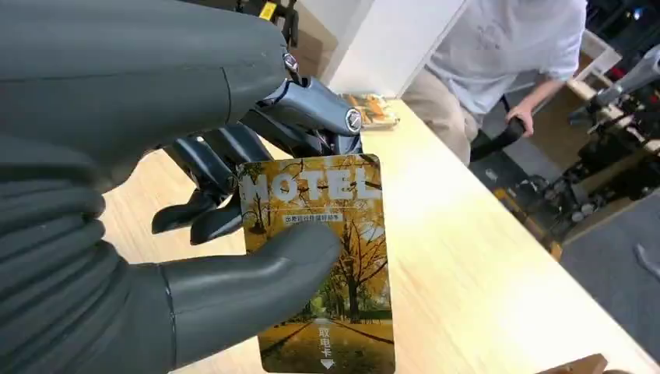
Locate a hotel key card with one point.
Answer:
(364, 273)

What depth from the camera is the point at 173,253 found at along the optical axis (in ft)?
0.805

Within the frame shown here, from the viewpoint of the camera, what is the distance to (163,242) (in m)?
0.246

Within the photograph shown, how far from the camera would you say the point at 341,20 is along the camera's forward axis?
0.450 metres
